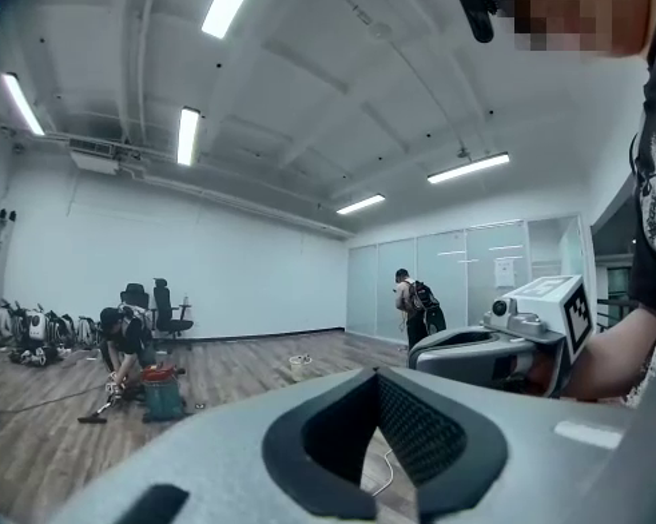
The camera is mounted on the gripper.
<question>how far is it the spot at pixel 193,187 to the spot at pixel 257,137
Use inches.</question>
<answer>57.4 in.</answer>
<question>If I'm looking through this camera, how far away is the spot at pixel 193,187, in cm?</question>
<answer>334.5 cm.</answer>
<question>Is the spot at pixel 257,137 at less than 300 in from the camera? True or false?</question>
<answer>True.</answer>
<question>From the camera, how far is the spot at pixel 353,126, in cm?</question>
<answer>305.9 cm.</answer>
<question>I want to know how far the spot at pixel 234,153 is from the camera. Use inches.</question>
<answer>152.4 in.</answer>
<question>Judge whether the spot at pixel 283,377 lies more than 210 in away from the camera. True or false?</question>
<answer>False.</answer>
